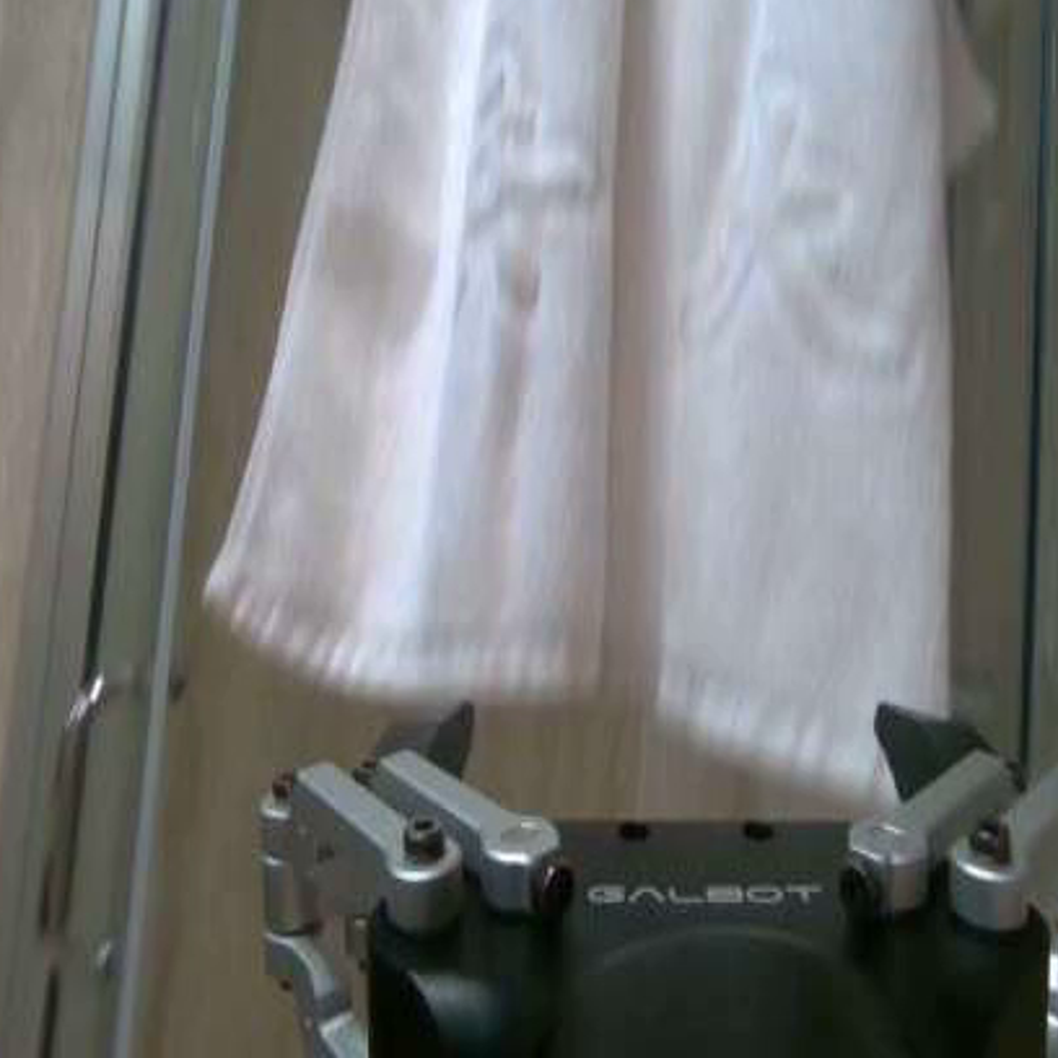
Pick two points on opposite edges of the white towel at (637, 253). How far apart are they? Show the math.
Physical size: about 26.9 cm
Opposite edges: (312, 178), (949, 325)
Size in pixels = sqrt((949 - 312)^2 + (325 - 178)^2) = 654 px
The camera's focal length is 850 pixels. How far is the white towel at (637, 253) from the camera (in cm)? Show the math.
Depth = focal length * physical size / size in pixels = 850 * 26.9 / 654 = 35.0 cm
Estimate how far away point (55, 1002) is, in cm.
54.3
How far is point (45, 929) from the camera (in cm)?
51.7
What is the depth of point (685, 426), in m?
0.354
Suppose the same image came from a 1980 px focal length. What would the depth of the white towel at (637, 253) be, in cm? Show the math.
Depth = focal length * physical size / size in pixels = 1980 * 26.9 / 654 = 81.4 cm
